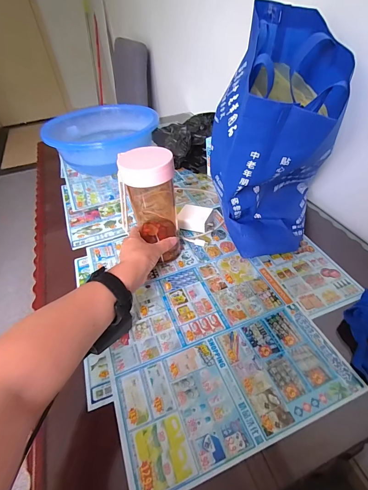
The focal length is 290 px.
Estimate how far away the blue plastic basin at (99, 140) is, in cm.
86.5
